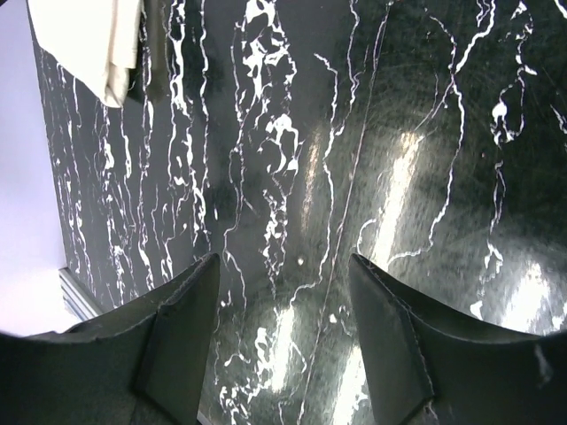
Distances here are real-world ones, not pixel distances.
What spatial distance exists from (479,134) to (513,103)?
0.019 metres

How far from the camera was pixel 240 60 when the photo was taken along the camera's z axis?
0.260m

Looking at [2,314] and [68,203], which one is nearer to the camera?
[68,203]

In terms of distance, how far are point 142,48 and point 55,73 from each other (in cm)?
25.7

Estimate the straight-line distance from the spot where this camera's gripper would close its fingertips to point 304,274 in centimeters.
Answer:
12.3

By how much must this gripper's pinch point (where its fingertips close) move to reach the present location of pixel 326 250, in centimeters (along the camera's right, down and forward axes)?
(3.0, 0.5, 10.0)

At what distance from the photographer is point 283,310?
0.294 m

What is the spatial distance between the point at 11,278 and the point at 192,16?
0.687 meters

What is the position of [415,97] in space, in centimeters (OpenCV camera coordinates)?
(6.9, -6.3, 18.4)

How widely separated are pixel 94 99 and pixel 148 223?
6.94 inches

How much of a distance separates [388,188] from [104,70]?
1.017 feet

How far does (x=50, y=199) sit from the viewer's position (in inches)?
26.28

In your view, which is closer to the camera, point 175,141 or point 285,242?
point 285,242

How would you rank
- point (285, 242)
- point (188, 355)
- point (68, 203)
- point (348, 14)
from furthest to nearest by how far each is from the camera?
point (68, 203)
point (285, 242)
point (348, 14)
point (188, 355)

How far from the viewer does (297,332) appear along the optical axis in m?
0.290

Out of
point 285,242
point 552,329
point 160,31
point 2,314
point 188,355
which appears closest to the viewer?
point 188,355

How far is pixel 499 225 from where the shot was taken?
6.78 inches

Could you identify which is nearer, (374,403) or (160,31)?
(374,403)

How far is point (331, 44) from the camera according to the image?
8.21 inches

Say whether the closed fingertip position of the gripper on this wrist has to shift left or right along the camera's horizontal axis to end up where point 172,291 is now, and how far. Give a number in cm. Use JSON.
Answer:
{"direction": "left", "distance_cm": 3.1}

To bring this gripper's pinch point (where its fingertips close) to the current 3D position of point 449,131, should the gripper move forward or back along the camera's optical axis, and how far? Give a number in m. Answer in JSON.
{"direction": "forward", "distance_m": 0.028}

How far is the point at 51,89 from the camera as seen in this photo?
526 millimetres

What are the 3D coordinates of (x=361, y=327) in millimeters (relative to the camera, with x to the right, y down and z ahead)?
(27, 40, 126)

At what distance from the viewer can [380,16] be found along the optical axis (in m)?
0.186

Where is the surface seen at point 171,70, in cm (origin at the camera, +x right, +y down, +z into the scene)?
(-10.7, -13.5, 31.8)

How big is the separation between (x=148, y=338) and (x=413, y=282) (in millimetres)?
173

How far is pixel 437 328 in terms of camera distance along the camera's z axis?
7.1 cm
